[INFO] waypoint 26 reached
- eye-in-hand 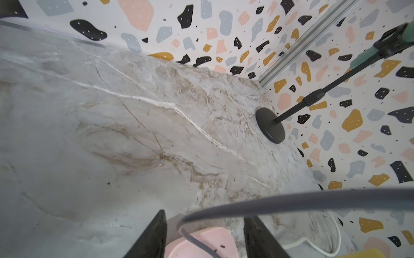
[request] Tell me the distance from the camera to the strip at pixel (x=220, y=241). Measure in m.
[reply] approx. 0.177 metres
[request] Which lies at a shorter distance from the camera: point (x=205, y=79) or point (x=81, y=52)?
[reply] point (x=81, y=52)
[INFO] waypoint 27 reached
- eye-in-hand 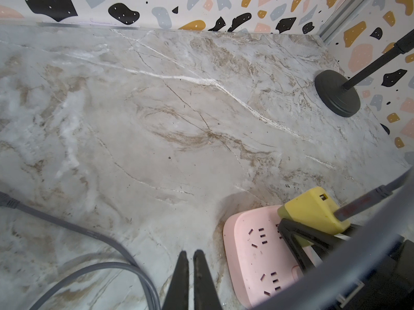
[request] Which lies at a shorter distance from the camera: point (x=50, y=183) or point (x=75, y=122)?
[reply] point (x=50, y=183)
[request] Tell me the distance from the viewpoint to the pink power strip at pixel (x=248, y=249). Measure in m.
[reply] approx. 0.185 metres
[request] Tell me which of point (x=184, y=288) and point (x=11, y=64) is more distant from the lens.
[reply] point (x=11, y=64)
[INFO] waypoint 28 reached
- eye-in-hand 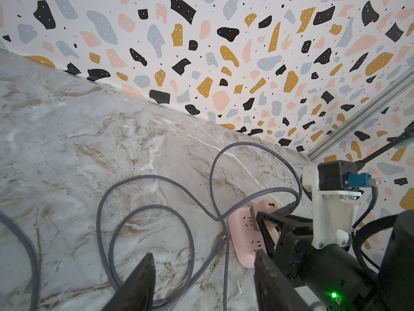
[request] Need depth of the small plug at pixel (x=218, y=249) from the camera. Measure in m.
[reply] approx. 0.295 metres
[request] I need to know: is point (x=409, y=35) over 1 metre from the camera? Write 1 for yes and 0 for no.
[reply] 0
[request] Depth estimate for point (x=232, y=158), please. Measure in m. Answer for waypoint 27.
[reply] approx. 0.262 metres
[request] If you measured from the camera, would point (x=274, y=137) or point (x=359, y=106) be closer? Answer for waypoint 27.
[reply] point (x=274, y=137)
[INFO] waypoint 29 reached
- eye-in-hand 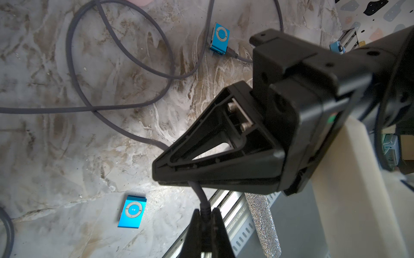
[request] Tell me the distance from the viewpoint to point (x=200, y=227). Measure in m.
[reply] approx. 0.079 metres
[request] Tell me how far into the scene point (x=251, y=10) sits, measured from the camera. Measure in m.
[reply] approx. 0.287 metres
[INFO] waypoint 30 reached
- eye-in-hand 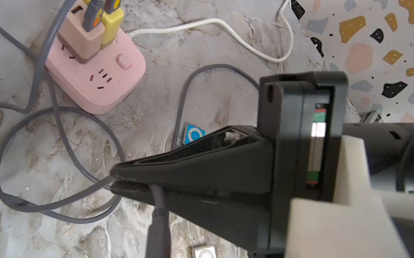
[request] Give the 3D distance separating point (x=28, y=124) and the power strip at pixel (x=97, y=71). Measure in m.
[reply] approx. 0.092 metres
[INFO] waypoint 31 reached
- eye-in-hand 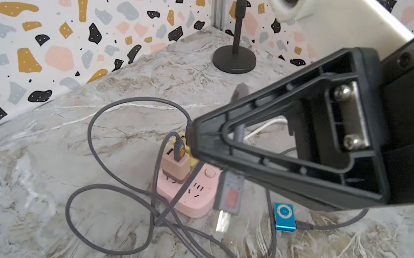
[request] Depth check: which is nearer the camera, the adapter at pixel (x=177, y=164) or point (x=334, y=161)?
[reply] point (x=334, y=161)
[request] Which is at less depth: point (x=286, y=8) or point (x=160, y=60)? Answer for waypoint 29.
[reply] point (x=160, y=60)
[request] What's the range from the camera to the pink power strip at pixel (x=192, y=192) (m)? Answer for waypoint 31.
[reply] approx. 0.395 metres
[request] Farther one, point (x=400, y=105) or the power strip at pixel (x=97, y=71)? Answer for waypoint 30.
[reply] point (x=400, y=105)
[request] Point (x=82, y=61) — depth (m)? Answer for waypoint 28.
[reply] approx. 0.402 metres
